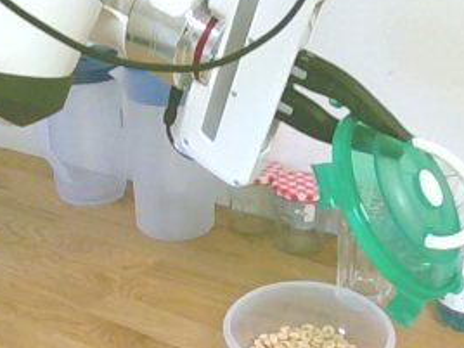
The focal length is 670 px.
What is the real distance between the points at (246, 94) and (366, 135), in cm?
9.8
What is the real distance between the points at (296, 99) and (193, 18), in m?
0.098
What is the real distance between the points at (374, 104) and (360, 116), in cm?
1.5
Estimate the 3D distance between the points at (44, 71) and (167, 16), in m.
0.101
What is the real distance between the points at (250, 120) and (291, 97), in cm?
3.9
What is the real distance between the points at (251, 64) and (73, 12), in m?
0.134
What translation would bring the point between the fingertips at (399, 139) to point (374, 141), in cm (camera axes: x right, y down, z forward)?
-1.8, 0.2, -0.2
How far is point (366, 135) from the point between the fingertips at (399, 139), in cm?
2.5
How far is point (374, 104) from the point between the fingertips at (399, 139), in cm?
3.1
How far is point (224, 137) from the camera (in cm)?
54.8
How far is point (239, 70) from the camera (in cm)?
51.0
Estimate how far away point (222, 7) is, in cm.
49.0
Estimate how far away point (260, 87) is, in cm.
50.9
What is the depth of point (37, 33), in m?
0.445
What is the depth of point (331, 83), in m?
0.487
